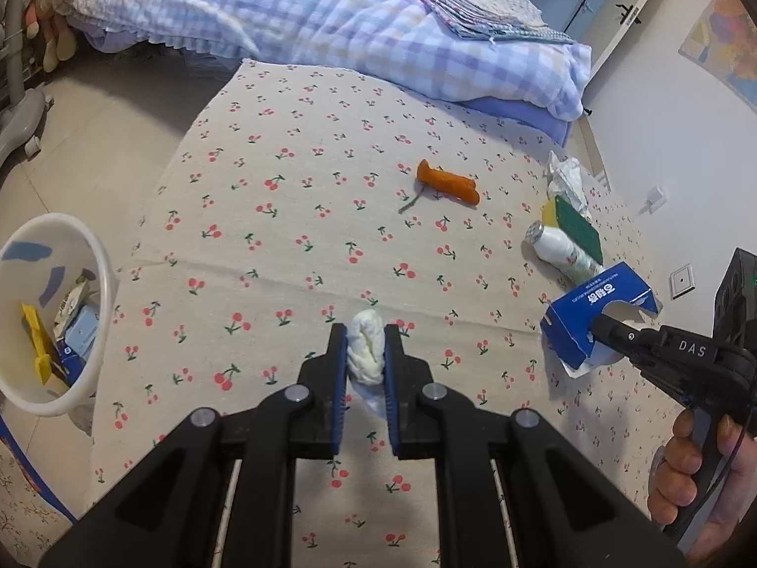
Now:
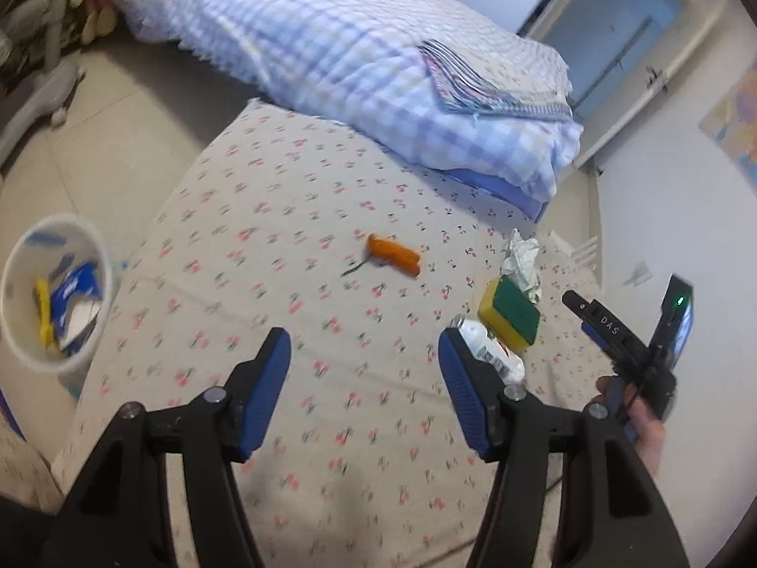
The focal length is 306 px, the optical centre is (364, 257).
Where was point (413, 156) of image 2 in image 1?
[433, 89]
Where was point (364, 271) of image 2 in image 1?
[421, 206]
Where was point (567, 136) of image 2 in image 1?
[579, 55]
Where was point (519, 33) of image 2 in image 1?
out of view
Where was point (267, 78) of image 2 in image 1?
[253, 45]
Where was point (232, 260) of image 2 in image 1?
[262, 216]
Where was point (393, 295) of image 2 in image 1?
[459, 227]
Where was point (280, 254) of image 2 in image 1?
[319, 199]
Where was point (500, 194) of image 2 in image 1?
[526, 121]
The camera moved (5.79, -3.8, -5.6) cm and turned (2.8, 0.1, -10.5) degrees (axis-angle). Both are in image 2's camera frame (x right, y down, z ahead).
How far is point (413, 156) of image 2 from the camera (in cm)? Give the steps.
Match in image 1: (433, 89)
Lens distortion: too large to triangulate
Estimated depth ≈ 42.1 cm
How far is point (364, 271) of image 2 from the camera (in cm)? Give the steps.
Match in image 1: (421, 206)
Lens distortion: small
Corrected for the turn = (421, 206) rotated by (-2.8, -0.1, 10.5) degrees = (427, 232)
Disparity in x = 427 - 364 = 63 px
Pixels from centre = 427 - 364 = 63 px
Depth = (focal length · move right - pixels from centre · move ahead) / disparity = (306 · 5.79 - 63 · (-5.6)) / 63 = (1771.74 - (-352.8)) / 63 = 2124.54 / 63 = 33.7 cm
